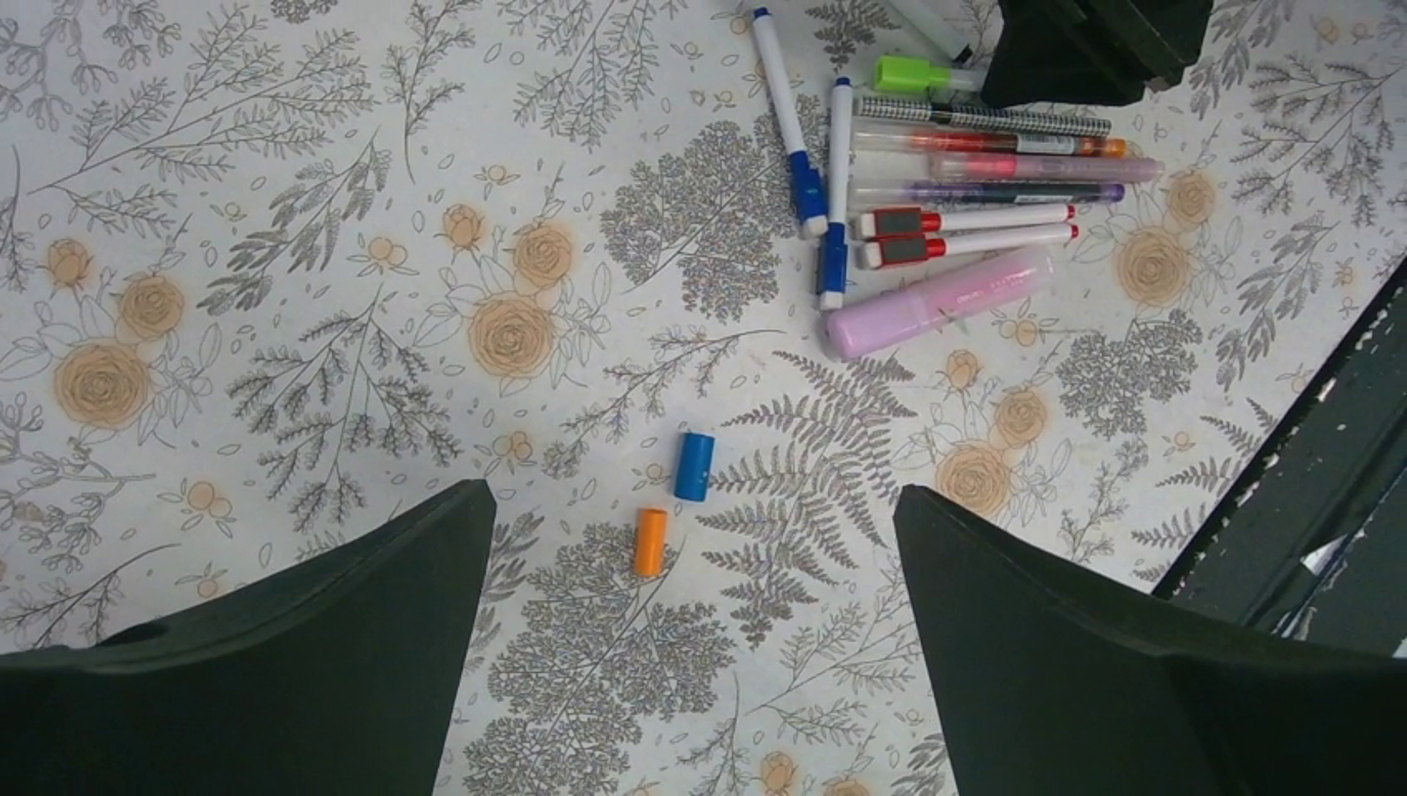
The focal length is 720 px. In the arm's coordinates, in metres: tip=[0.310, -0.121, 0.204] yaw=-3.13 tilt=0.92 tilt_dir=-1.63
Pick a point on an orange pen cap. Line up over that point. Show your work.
Orange pen cap: pixel (652, 526)
Spot straight below the gripper: (660, 463)
Gap right in the image ≈ -0.003 m
Gap up in the image ≈ -0.030 m
Image right, in the arm's axes = (cos(yaw), sin(yaw)) = (cos(-3.13), sin(-3.13)) = (-1.000, -0.012)
Image up, in the arm's axes = (-sin(yaw), cos(yaw)) = (0.012, -1.000)
Move = gap right × image right + gap up × image up = -0.003 × (-1.000, -0.012) + (-0.030) × (0.012, -1.000) = (0.003, 0.030) m
Goal = tip + move = (0.310, -0.121) + (0.003, 0.030) = (0.313, -0.091) m
Length of the move = √(0.003² + 0.030²) = 0.030 m
Already lined up (within 0.02 m)? 0.030 ≥ 0.02, so no
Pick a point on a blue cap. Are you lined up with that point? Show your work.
Blue cap: pixel (696, 451)
Spot straight below the gripper: (660, 463)
Gap right in the image ≈ 0.016 m
Gap up in the image ≈ 0.006 m
Image right, in the arm's axes = (cos(yaw), sin(yaw)) = (cos(-3.13), sin(-3.13)) = (-1.000, -0.012)
Image up, in the arm's axes = (-sin(yaw), cos(yaw)) = (0.012, -1.000)
Move = gap right × image right + gap up × image up = 0.016 × (-1.000, -0.012) + 0.006 × (0.012, -1.000) = (-0.016, -0.006) m
Goal = tip + move = (0.310, -0.121) + (-0.016, -0.006) = (0.294, -0.127) m
Length of the move = √((-0.016)² + (-0.006)²) = 0.017 m
Lined up (within 0.02 m)? 0.017 < 0.02, so yes
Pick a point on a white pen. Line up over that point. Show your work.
White pen: pixel (837, 174)
Spot straight below the gripper: (660, 463)
Gap right in the image ≈ 0.083 m
Gap up in the image ≈ 0.138 m
Image right, in the arm's axes = (cos(yaw), sin(yaw)) = (cos(-3.13), sin(-3.13)) = (-1.000, -0.012)
Image up, in the arm's axes = (-sin(yaw), cos(yaw)) = (0.012, -1.000)
Move = gap right × image right + gap up × image up = 0.083 × (-1.000, -0.012) + 0.138 × (0.012, -1.000) = (-0.081, -0.139) m
Goal = tip + move = (0.310, -0.121) + (-0.081, -0.139) = (0.229, -0.260) m
Length of the move = √((-0.081)² + (-0.139)²) = 0.161 m
Already lined up (within 0.02 m)? 0.161 ≥ 0.02, so no
